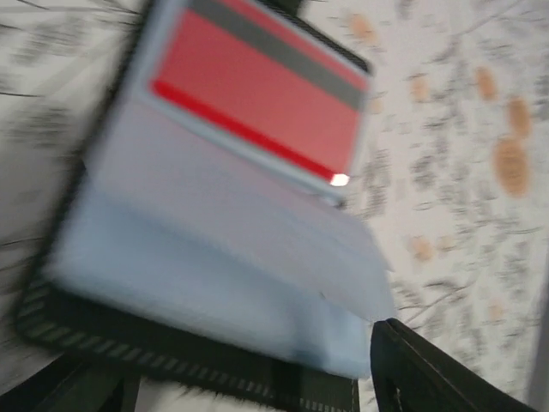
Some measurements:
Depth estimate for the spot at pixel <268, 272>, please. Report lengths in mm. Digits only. 98
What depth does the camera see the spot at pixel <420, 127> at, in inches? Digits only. 8.1
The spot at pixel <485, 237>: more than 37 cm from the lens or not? No
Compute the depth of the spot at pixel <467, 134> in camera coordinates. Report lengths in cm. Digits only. 22.7
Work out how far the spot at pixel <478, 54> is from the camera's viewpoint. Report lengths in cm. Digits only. 24.5
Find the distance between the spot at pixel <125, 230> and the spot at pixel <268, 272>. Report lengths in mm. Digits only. 38
